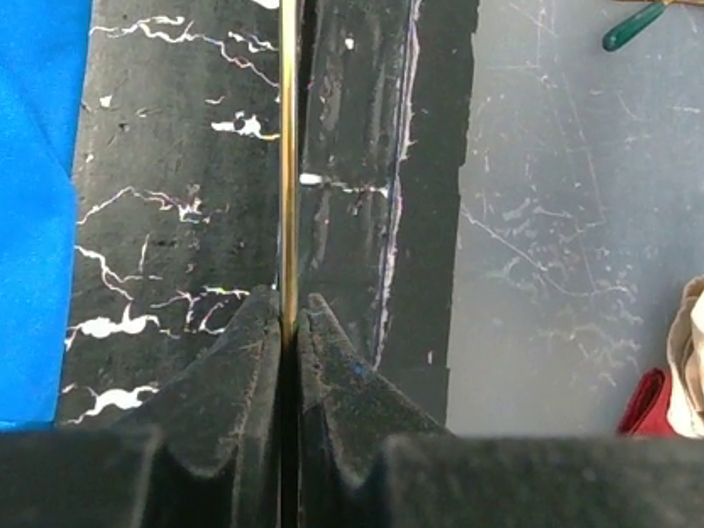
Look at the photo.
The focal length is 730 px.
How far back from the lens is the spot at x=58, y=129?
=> about 27.9 centimeters
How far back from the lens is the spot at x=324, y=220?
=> about 38.7 centimeters
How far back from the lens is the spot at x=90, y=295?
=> about 30.8 centimeters
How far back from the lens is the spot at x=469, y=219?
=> about 45.8 centimeters
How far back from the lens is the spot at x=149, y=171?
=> about 31.9 centimeters
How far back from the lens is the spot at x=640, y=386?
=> about 60.8 centimeters
